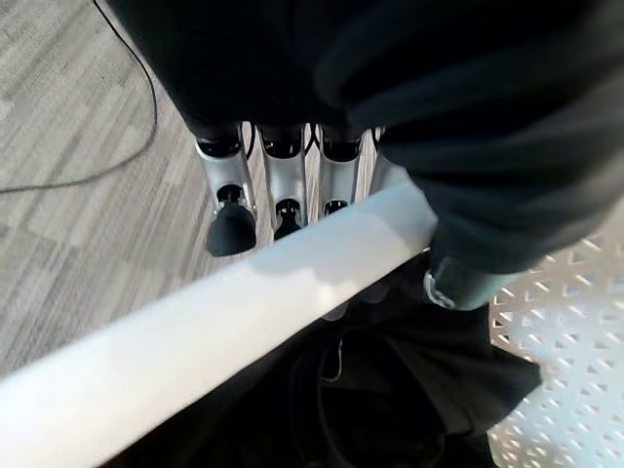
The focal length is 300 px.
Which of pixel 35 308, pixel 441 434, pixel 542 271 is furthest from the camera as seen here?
pixel 35 308

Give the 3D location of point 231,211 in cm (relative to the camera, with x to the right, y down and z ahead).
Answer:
(-3.5, -1.7, 12.3)

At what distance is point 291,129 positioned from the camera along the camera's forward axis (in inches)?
4.08

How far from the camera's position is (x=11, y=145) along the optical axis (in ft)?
1.75

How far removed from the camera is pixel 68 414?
0.07 meters

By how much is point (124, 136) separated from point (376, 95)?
2.458 feet

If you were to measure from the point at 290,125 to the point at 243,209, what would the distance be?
0.166ft

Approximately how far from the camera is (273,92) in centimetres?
7.6

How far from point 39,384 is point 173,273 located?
60.4cm

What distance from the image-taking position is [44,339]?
48.8 centimetres

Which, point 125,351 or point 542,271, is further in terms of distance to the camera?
point 542,271

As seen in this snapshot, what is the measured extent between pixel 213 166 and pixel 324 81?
68mm

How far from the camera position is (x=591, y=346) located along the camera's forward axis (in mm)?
152

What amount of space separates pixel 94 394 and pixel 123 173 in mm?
676

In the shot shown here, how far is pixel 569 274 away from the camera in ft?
0.49

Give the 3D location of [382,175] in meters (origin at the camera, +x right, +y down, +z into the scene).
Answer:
(0.024, -0.029, 0.115)

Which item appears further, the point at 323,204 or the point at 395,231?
the point at 323,204

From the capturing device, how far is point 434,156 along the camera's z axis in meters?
0.06

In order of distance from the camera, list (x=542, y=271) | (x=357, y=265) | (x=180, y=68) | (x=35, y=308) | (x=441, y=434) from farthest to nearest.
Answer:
(x=35, y=308) → (x=542, y=271) → (x=441, y=434) → (x=357, y=265) → (x=180, y=68)

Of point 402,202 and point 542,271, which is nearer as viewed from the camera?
point 402,202

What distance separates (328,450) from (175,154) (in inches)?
28.64

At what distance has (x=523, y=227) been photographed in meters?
0.06

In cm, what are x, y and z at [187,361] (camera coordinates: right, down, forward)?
(-3.7, 3.1, 8.7)
